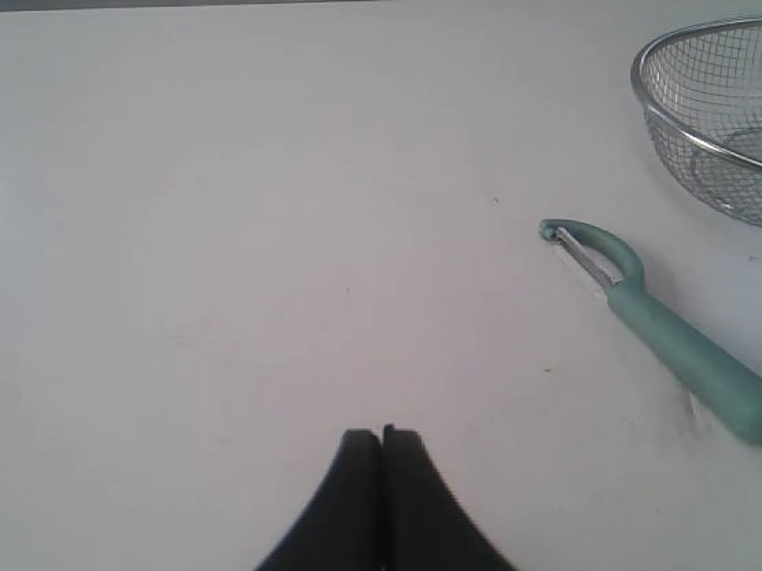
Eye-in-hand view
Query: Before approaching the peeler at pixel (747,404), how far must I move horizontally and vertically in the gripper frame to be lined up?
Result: 5.6 inches right and 2.3 inches down
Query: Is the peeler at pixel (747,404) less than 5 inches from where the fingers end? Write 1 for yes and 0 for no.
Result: 0
